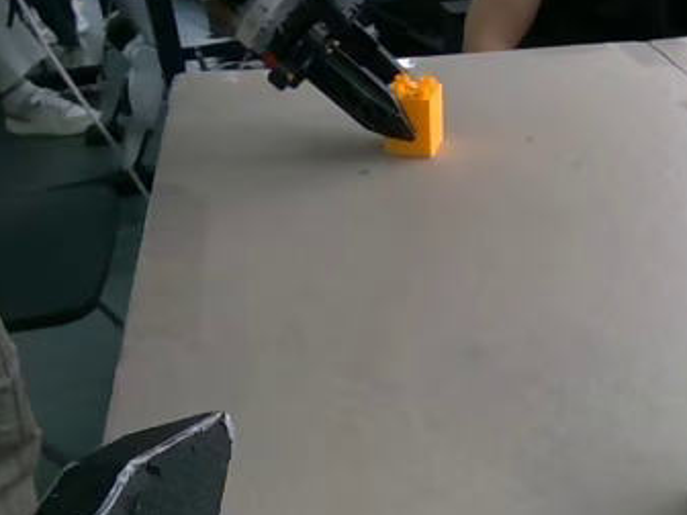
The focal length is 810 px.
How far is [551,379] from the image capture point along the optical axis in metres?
0.302

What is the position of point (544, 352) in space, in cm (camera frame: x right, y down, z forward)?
(8.2, 3.9, 31.6)

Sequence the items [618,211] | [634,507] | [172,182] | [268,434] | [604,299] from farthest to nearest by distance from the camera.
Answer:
[172,182]
[618,211]
[604,299]
[268,434]
[634,507]

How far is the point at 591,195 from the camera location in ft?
1.403

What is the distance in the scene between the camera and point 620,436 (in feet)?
0.889

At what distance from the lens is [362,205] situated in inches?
17.18

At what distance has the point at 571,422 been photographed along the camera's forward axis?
280 millimetres

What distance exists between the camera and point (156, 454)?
0.082m

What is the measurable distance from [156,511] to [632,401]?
0.798ft

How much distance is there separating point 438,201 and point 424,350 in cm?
12.8

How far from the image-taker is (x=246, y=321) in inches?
14.09

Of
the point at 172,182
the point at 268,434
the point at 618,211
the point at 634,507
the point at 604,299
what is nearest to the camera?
the point at 634,507

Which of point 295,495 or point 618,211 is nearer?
point 295,495

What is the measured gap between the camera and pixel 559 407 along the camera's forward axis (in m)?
0.287

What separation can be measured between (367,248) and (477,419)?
0.439ft

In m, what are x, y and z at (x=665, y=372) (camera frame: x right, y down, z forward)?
(0.125, 0.045, 0.297)

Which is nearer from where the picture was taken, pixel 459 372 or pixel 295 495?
pixel 295 495

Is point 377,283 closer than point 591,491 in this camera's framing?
No

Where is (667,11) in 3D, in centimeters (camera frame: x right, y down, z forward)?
(36.0, -27.3, 88.2)

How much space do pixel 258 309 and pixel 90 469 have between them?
28.7 centimetres

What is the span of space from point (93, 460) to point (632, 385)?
0.832 ft

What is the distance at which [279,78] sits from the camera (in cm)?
48.8

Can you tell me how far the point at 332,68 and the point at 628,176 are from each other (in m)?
0.179
